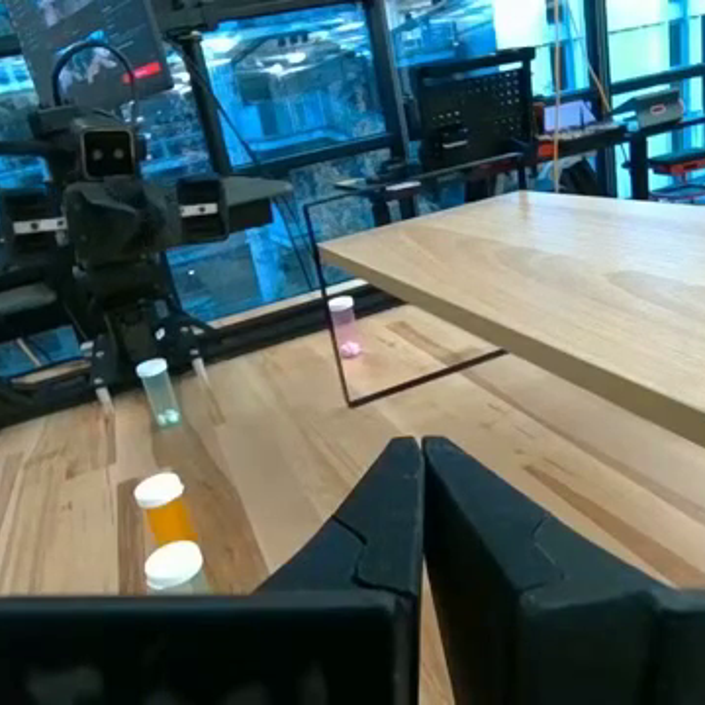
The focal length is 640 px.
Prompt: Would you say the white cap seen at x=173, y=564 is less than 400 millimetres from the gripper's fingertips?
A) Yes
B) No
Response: A)

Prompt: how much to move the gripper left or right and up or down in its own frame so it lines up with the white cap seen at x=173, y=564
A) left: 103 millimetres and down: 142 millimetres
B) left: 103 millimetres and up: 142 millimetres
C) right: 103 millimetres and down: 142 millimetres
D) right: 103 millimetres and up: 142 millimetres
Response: A)

